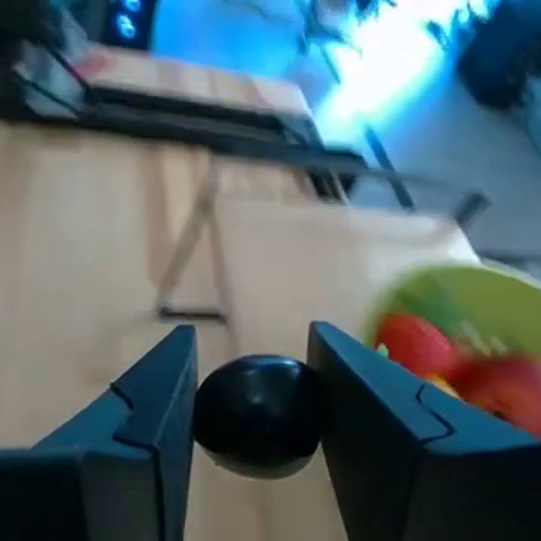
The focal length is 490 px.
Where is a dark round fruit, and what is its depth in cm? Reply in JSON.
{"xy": [257, 409], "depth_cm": 8.9}
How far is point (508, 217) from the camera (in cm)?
230.8
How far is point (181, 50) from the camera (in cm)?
246.0
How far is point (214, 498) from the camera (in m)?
0.338
